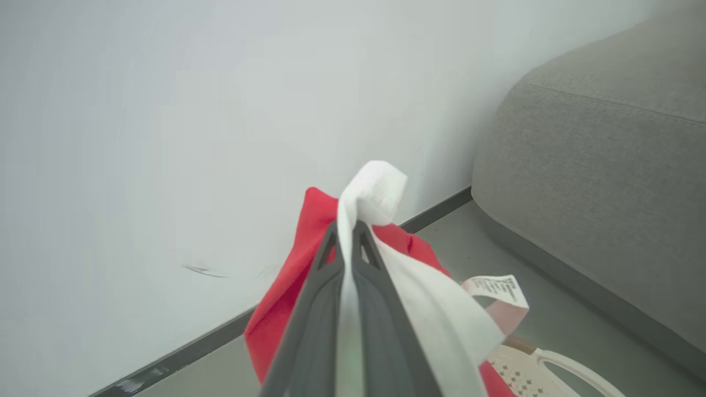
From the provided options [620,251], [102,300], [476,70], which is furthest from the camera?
[476,70]

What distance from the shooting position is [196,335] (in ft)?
1.67

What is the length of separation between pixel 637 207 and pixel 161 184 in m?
0.56

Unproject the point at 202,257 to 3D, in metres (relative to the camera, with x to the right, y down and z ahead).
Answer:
(-0.249, 0.076, 0.433)

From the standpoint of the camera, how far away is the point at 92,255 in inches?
13.27

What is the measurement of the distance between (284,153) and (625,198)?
0.44m

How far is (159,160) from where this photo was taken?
32.9 centimetres

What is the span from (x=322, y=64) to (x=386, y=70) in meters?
0.12

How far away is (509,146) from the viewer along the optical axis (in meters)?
0.38

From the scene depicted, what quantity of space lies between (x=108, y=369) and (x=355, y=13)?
2.311ft

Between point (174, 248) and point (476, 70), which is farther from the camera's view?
point (476, 70)

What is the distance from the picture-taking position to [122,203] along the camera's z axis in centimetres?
32.9

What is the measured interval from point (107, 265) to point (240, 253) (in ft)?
0.60

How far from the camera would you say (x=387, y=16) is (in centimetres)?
39.9

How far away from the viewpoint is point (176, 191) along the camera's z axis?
360 millimetres

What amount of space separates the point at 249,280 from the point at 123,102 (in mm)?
351

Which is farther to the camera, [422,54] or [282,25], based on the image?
[422,54]

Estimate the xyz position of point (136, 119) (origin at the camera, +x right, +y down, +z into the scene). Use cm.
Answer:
(-25.0, -10.6, 29.5)

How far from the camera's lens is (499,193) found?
0.40m

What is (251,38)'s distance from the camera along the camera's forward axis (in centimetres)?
32.0

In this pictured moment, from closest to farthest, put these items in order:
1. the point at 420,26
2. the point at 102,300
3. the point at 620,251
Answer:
the point at 620,251 < the point at 102,300 < the point at 420,26

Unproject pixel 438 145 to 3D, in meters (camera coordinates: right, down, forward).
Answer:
(0.196, -0.155, 0.625)

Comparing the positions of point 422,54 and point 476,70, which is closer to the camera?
point 422,54
